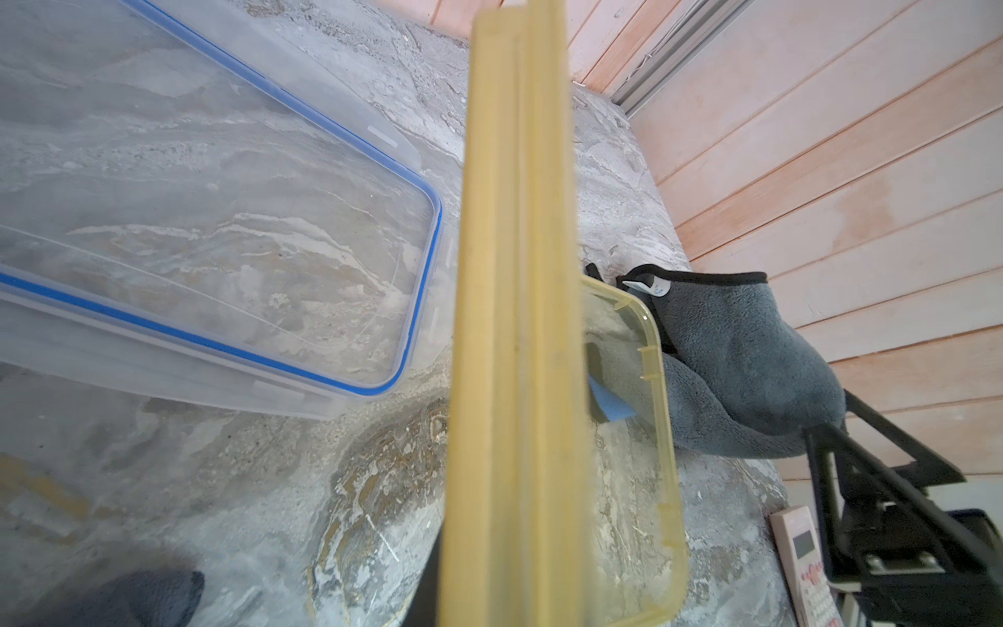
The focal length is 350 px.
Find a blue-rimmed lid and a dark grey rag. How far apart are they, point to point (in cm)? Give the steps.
Blue-rimmed lid: pixel (210, 225), depth ≈ 17.0 cm
Dark grey rag: pixel (754, 386), depth ≈ 26.9 cm
Offset in the image plane ≈ 34.9 cm
Depth offset = 26.9 − 17.0 = 9.9 cm
Distance = √(offset in the image plane² + depth offset²) = √(34.9² + 9.9²) = 36.3 cm
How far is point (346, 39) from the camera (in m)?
0.256
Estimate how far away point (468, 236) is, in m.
0.062
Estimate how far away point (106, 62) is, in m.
0.166
